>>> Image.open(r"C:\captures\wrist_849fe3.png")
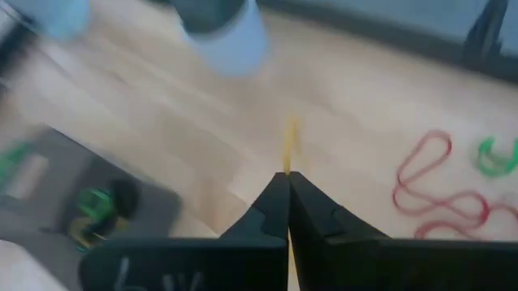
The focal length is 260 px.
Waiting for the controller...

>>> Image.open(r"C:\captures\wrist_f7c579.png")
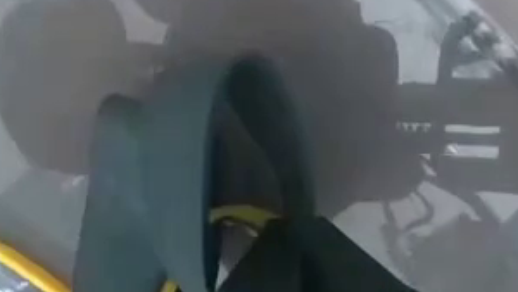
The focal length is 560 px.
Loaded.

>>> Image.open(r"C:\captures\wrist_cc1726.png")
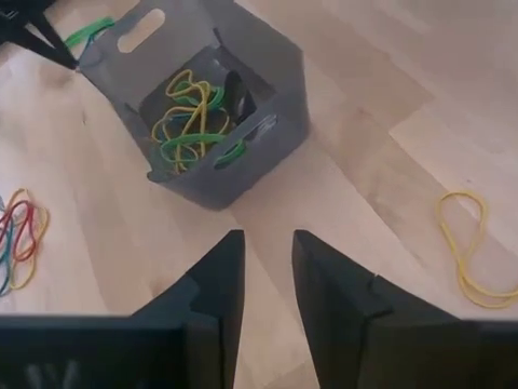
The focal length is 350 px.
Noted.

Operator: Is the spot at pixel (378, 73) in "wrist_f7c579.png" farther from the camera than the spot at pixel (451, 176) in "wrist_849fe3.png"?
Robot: Nope.
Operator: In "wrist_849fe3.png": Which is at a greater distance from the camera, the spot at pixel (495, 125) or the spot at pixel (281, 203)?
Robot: The spot at pixel (495, 125).
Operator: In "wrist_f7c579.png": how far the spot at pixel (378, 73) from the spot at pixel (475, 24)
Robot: 1.9 centimeters.
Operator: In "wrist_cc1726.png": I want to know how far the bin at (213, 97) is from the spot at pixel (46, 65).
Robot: 32.5 centimeters.
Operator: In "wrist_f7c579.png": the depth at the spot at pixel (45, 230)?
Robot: 11.5 centimeters.
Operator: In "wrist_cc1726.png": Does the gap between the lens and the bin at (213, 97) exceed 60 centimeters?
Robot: Nope.
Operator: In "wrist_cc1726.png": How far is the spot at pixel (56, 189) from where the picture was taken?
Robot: 37.8 centimeters.
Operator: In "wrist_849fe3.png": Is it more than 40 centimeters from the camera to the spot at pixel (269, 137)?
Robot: Nope.
